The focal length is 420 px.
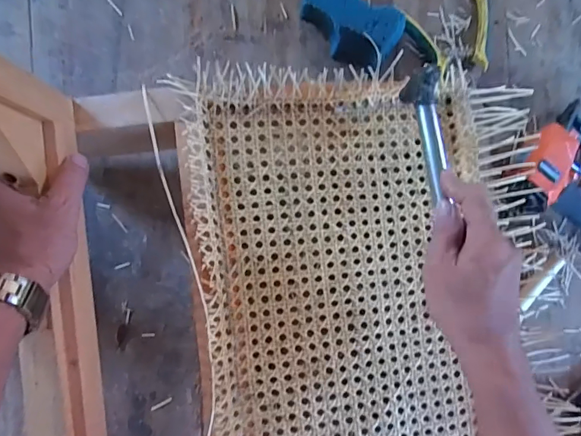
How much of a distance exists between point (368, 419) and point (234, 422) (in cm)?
13.7

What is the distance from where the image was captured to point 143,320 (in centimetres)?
53.3

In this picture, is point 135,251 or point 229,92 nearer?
point 229,92

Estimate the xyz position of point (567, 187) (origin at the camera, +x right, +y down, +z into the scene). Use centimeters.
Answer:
(35.4, -3.8, 52.2)

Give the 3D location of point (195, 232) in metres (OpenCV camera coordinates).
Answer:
(-0.088, 0.015, 0.398)

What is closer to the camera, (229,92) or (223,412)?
(223,412)

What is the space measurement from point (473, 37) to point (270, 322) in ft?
1.563

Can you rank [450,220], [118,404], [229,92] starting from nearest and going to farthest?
1. [450,220]
2. [229,92]
3. [118,404]

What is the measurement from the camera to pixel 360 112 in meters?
0.454

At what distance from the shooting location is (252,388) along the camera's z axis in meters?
0.406

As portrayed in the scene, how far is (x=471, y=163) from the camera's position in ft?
1.448

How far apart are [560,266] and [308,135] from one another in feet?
1.244

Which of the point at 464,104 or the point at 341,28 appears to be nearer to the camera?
the point at 464,104

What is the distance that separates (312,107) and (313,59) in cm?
16.3

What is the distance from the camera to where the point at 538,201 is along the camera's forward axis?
51.2 centimetres

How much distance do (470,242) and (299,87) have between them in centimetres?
22.3

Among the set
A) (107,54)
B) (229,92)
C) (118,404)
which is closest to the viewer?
(229,92)

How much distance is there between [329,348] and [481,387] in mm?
160

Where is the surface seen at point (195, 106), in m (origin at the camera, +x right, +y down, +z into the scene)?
(-0.091, -0.106, 0.424)

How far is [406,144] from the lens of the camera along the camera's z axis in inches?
17.88

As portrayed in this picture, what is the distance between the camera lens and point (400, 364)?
42.5 centimetres

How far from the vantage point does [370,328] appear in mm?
426

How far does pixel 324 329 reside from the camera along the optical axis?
421 millimetres
